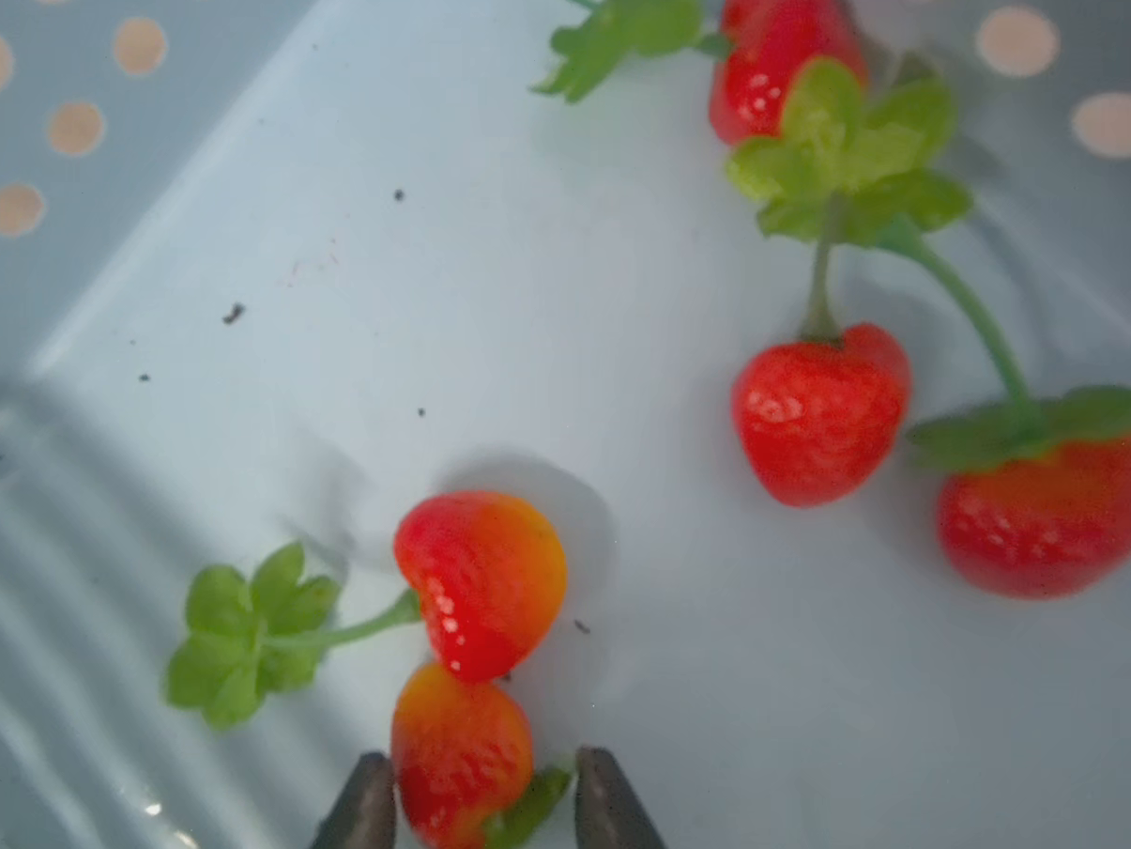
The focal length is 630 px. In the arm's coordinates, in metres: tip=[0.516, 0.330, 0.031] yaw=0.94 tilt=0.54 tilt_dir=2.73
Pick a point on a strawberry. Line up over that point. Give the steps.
Strawberry: pixel (478, 551)
Going straight down, the gripper lands at: (494, 750)
Gap right in the image ≈ -0.002 m
Gap up in the image ≈ 0.028 m
Image right, in the arm's axes = (cos(yaw), sin(yaw)) = (cos(0.94), sin(0.94)) = (0.590, 0.808)
Image up, in the arm's axes = (-sin(yaw), cos(yaw)) = (-0.808, 0.590)
Move = gap right · image right + gap up · image up = -0.002 · (0.590, 0.808) + 0.028 · (-0.808, 0.590) = (-0.024, 0.015) m
Goal = tip + move = (0.516, 0.330) + (-0.024, 0.015) = (0.492, 0.345) m
Distance to move = √((-0.024)² + 0.015²) = 0.028 m
Lined up already (within 0.02 m)? 0.028 ≥ 0.02, so no
